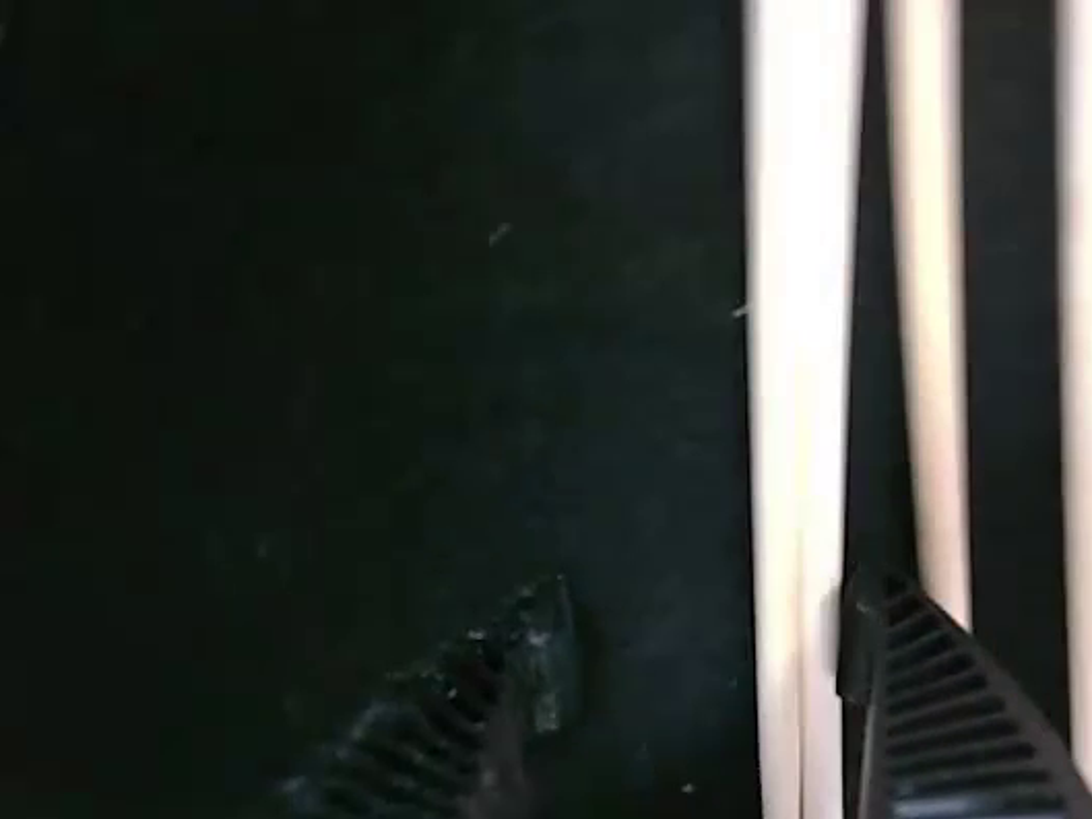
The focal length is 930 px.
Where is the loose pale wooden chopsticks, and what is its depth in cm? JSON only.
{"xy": [804, 413], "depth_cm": 11.6}
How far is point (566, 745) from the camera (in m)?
0.127
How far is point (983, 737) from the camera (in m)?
0.095
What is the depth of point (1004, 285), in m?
0.116
